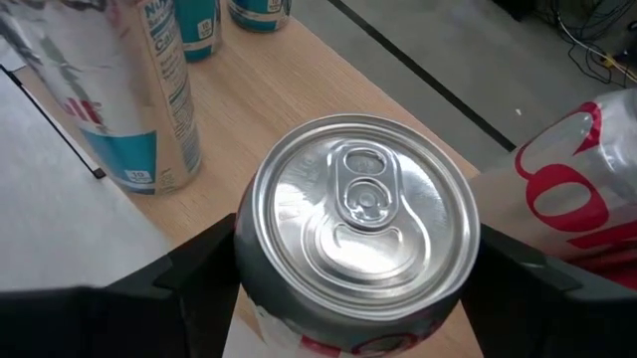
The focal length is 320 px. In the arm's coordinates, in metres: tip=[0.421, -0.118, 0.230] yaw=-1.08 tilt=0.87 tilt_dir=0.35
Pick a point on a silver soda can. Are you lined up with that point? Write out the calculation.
Silver soda can: pixel (363, 214)
Spot straight below the gripper: (349, 234)
Error right in the image ≈ -0.005 m, ignoring height (the point only appears right of the landing spot because of the viewpoint)
Error up in the image ≈ -0.007 m, ignoring height (the point only appears above the landing spot because of the viewpoint)
Image right, in the arm's axes = (cos(yaw), sin(yaw)) = (cos(-1.08), sin(-1.08)) = (0.471, -0.882)
Image up, in the arm's axes = (-sin(yaw), cos(yaw)) = (0.882, 0.471)
Move = error right * image right + error up * image up = -0.005 * (0.471, -0.882) + (-0.007) * (0.882, 0.471) = (-0.009, 0.001) m
Target = tip + move = (0.421, -0.118) + (-0.009, 0.001) = (0.412, -0.117) m
Length of the move = sqrt((-0.009)^2 + 0.001^2) = 0.009 m
Lined up (within 0.02 m)? 0.009 < 0.02, so yes
